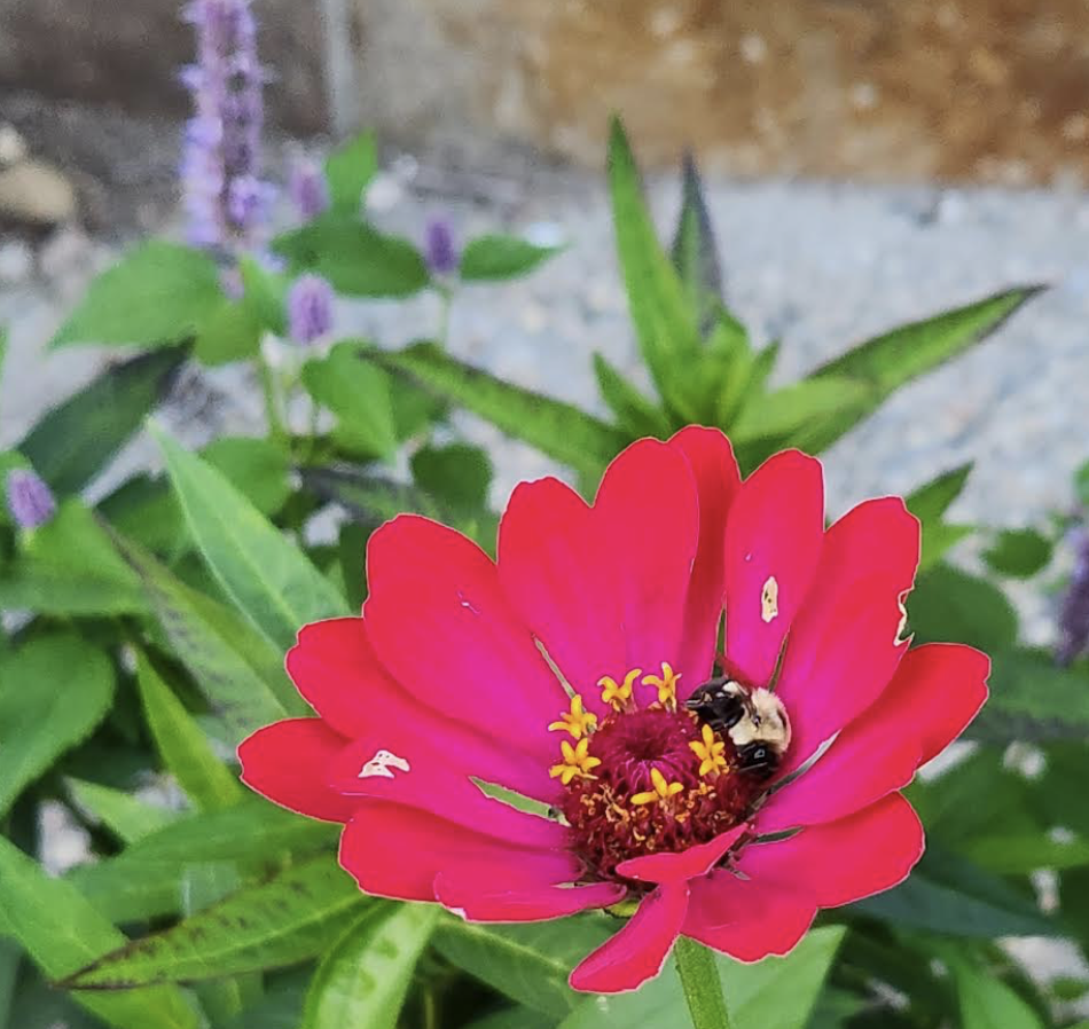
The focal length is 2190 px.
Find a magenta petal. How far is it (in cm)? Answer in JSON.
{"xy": [708, 549], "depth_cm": 23.1}
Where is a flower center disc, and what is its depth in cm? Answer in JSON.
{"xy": [655, 787], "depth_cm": 23.1}
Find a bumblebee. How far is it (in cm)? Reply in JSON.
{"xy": [745, 722], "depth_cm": 22.3}
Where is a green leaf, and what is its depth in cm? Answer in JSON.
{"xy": [650, 283], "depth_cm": 29.2}
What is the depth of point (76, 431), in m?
0.309
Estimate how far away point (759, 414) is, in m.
0.283
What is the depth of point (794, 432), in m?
0.280
